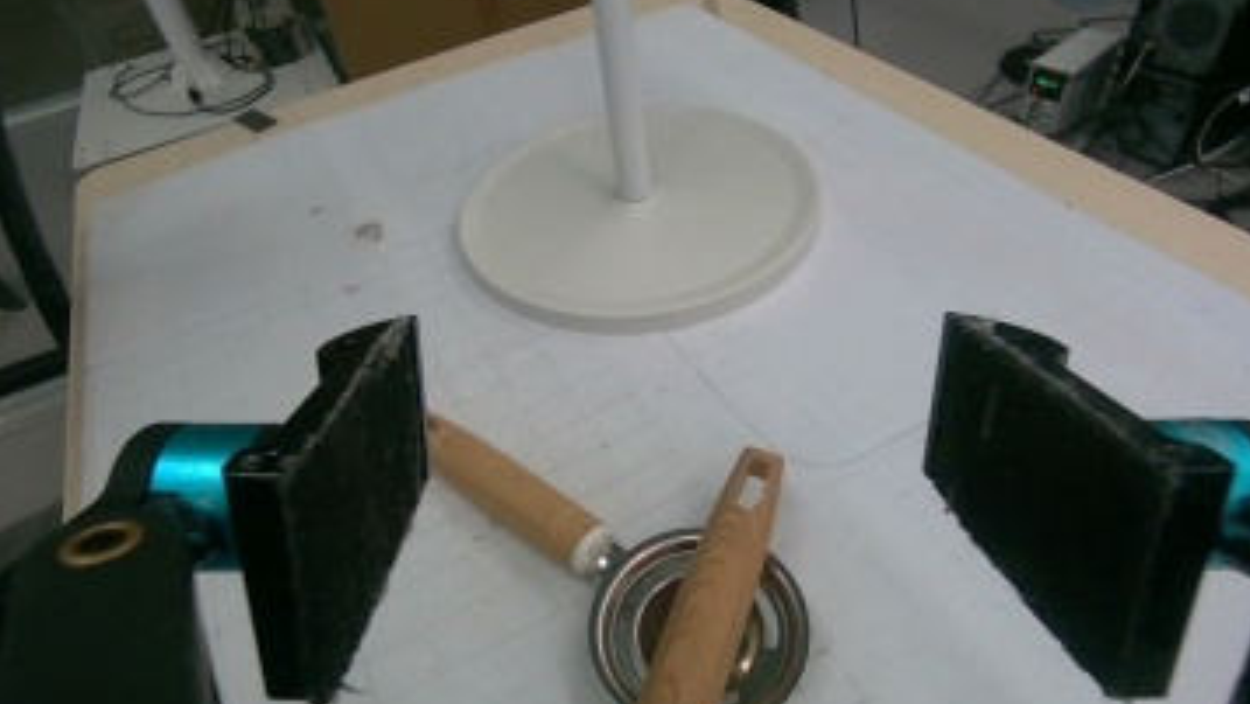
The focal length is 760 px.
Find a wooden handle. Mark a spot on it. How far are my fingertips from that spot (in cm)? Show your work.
Where the fingertips would meet: pixel (658, 393), depth ≈ 11.2 cm
Wooden handle: pixel (684, 688), depth ≈ 21.7 cm
Forward = object depth − fingertip depth = 21.7 − 11.2 = 10.5 cm
Right of the fingertips ≈ 1.6 cm
Down from the fingertips ≈ 9.2 cm
Distance = √(forward² + right² + down²) = √(10.5² + 1.6² + 9.2²) = 14.1 cm
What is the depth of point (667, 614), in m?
0.26
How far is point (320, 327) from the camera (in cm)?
40.8
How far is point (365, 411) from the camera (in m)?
0.09
